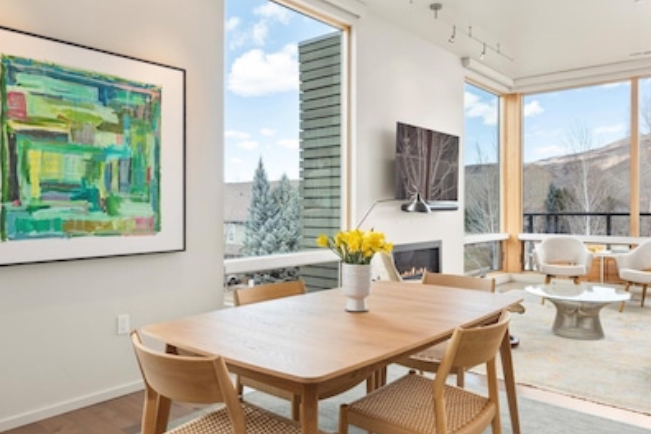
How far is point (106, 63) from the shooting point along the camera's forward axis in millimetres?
2921

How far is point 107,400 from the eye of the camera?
3.05 metres

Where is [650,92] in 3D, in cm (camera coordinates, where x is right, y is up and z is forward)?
(414, 158, 652)

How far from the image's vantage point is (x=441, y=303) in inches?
91.4

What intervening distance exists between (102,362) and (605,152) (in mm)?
6544

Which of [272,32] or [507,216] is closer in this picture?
[272,32]

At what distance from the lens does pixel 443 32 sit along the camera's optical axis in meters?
5.42

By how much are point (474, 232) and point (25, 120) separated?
560cm

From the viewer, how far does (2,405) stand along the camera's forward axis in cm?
263

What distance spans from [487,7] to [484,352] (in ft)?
13.0

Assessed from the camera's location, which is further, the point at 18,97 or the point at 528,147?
the point at 528,147

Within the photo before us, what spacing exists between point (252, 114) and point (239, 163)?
1.37 feet

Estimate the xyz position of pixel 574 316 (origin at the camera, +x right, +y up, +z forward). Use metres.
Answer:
(2.15, -0.85, 4.46)

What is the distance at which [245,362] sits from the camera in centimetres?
149

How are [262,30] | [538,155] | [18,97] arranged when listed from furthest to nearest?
[538,155], [262,30], [18,97]

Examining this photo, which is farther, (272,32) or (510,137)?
(510,137)

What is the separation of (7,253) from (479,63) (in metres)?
5.71

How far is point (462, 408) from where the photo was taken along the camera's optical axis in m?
1.90

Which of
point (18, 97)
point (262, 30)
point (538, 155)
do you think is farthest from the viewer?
point (538, 155)

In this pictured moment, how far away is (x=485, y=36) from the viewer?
565cm

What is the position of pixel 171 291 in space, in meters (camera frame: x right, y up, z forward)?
(-0.96, -0.47, 3.31)

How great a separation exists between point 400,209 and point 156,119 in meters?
2.83

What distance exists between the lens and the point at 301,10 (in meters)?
4.32
